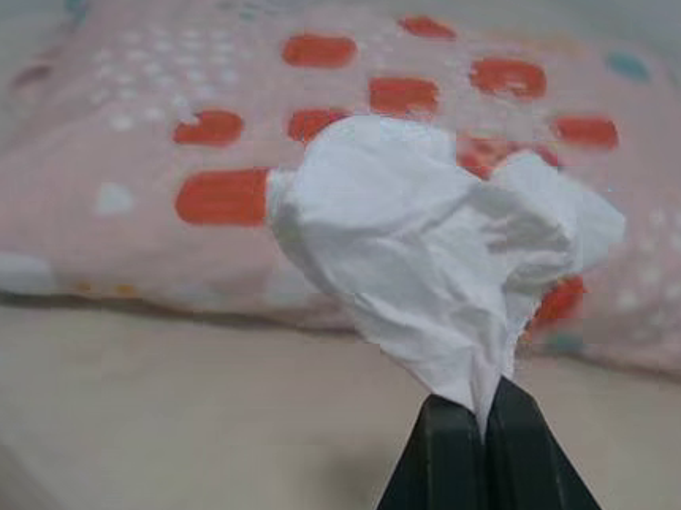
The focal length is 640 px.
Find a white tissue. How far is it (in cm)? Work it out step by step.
Position in the image: (439, 258)
Edges: (309, 146), (536, 310)
Apparent span = sqrt((536 - 309)^2 + (310 - 146)^2) = 280 px
Physical span: about 4.8 cm
Depth = focal length * physical span / apparent span = 640 * 4.8 / 280 = 11.0 cm
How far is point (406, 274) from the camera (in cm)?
10.3
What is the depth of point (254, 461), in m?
0.42
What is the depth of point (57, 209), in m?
0.42
